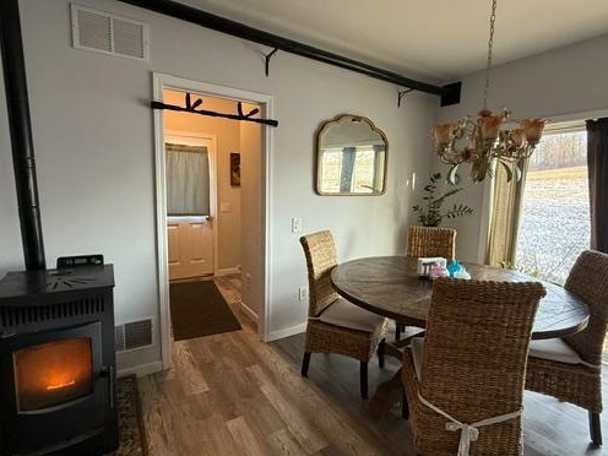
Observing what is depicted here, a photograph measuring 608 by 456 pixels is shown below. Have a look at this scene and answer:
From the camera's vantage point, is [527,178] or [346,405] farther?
[527,178]

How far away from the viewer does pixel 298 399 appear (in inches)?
81.0

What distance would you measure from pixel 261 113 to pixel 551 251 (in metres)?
2.84

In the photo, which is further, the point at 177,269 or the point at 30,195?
the point at 177,269

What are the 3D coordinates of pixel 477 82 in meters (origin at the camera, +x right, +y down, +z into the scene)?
(1.77, -1.48, 3.18)

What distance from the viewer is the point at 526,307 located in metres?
1.15

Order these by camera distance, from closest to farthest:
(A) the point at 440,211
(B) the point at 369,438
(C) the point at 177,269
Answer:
(B) the point at 369,438, (A) the point at 440,211, (C) the point at 177,269

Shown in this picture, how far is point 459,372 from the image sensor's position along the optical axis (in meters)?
1.27

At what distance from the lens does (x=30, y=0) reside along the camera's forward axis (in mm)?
1745

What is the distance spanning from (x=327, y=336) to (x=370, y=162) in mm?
1845

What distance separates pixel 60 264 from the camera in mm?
1770

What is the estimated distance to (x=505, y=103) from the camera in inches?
116

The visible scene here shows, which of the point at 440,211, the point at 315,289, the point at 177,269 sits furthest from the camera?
the point at 177,269

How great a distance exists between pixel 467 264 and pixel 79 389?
8.32 feet

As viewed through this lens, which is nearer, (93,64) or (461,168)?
(93,64)

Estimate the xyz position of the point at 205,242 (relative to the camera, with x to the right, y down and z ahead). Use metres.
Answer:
(-1.45, 0.21, 4.71)

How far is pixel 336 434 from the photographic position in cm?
176

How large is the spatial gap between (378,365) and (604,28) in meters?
2.99

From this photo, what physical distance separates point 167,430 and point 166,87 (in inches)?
83.2

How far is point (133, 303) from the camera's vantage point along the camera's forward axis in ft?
7.26

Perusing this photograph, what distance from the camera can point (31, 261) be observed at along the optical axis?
1.68m

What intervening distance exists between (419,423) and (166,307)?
70.6 inches

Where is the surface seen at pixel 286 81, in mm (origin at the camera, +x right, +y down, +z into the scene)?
(-143, -1204, 2602)
